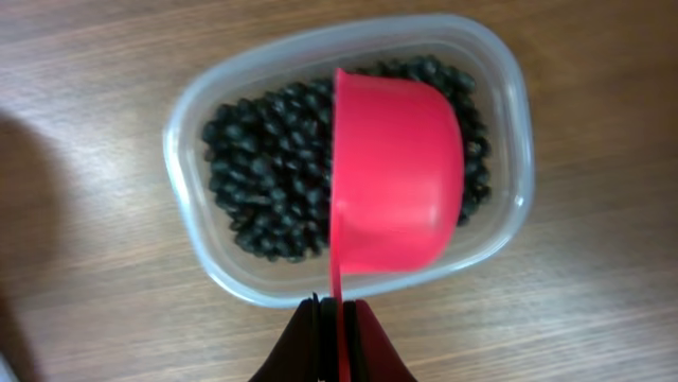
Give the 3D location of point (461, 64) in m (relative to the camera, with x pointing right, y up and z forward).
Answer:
(0.061, 0.061, 0.166)

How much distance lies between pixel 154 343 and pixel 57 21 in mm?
220

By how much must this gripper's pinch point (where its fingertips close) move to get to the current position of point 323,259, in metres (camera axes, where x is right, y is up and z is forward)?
(-0.006, -0.003, 0.092)

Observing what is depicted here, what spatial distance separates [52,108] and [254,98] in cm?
14.7

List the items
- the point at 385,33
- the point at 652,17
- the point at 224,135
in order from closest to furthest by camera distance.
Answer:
the point at 385,33 < the point at 224,135 < the point at 652,17

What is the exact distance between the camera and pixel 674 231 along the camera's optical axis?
24.2 cm

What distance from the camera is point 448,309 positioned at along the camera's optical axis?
0.248 m

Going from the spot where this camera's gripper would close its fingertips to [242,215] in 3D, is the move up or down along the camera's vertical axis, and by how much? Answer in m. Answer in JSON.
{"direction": "up", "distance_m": 0.021}

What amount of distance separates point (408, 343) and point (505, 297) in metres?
0.078

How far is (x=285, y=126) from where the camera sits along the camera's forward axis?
0.174m

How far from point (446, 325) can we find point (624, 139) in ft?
0.578

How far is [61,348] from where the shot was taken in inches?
9.68

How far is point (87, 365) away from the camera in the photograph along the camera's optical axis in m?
0.249

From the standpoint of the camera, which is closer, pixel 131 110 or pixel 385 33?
pixel 385 33

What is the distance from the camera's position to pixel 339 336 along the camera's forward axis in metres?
0.082

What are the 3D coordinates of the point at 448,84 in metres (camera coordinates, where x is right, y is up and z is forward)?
(0.057, 0.053, 0.173)

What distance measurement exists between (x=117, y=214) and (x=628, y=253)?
0.359m

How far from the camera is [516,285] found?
24.7cm

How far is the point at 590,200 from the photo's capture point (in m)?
0.236

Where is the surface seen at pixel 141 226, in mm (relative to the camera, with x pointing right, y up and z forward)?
(-131, -24, 231)

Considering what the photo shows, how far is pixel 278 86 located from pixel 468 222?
4.69 inches

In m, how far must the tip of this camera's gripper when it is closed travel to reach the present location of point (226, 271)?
0.087

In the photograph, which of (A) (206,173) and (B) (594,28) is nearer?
(A) (206,173)

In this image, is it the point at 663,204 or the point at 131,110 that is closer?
the point at 131,110

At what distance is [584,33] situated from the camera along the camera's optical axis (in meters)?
0.216

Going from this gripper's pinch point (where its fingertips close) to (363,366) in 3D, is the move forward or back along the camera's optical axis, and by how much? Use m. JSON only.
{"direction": "back", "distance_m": 0.033}

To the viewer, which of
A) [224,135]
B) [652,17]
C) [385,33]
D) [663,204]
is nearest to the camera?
[385,33]
